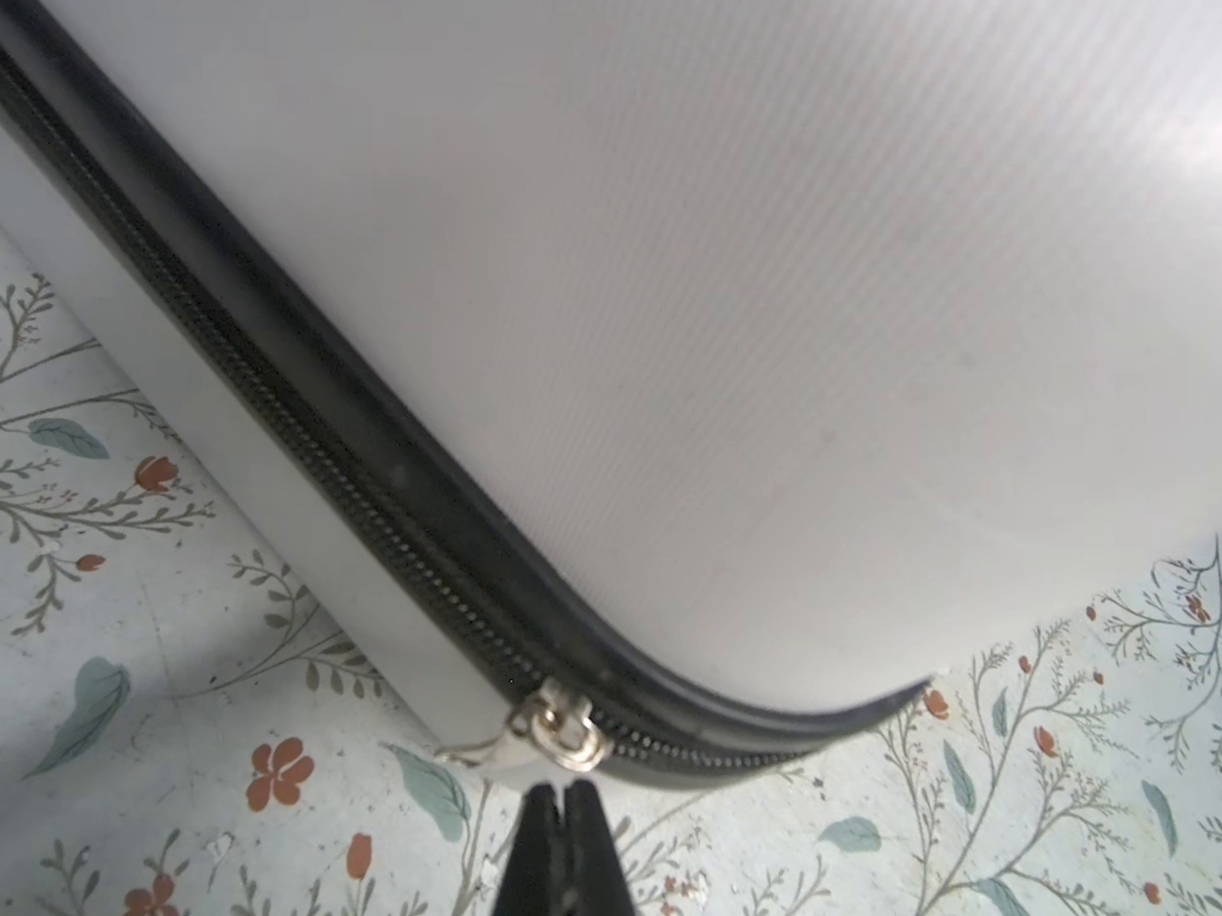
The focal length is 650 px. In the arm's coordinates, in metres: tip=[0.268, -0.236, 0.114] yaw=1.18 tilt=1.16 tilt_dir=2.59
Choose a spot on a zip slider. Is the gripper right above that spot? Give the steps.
Zip slider: pixel (548, 726)
Going straight down, the gripper lands at: (421, 900)
Error right in the picture ≈ -0.004 m
Error up in the picture ≈ 0.010 m
Picture right, in the arm's axes = (cos(yaw), sin(yaw)) = (cos(1.18), sin(1.18)) = (0.381, 0.925)
Picture up, in the arm's axes = (-sin(yaw), cos(yaw)) = (-0.925, 0.381)
Move = error right × picture right + error up × picture up = -0.004 × (0.381, 0.925) + 0.010 × (-0.925, 0.381) = (-0.011, 0.000) m
Target = tip + move = (0.268, -0.236) + (-0.011, 0.000) = (0.257, -0.236) m
Length of the move = √((-0.011)² + 0.000²) = 0.011 m
Lined up (within 0.02 m)? 0.011 < 0.02, so yes
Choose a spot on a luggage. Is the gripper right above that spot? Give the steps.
Luggage: pixel (728, 267)
Going straight down, the gripper lands at: (421, 900)
Error right in the picture ≈ -0.010 m (measured in the arm's xy plane; from this camera angle, the point appears right of the landing spot)
Error up in the picture ≈ 0.027 m
Picture right, in the arm's axes = (cos(yaw), sin(yaw)) = (cos(1.18), sin(1.18)) = (0.381, 0.925)
Picture up, in the arm's axes = (-sin(yaw), cos(yaw)) = (-0.925, 0.381)
Move = error right × picture right + error up × picture up = -0.010 × (0.381, 0.925) + 0.027 × (-0.925, 0.381) = (-0.029, 0.001) m
Target = tip + move = (0.268, -0.236) + (-0.029, 0.001) = (0.239, -0.235) m
Length of the move = √((-0.029)² + 0.001²) = 0.029 m
Lined up (within 0.02 m)? 0.029 ≥ 0.02, so no
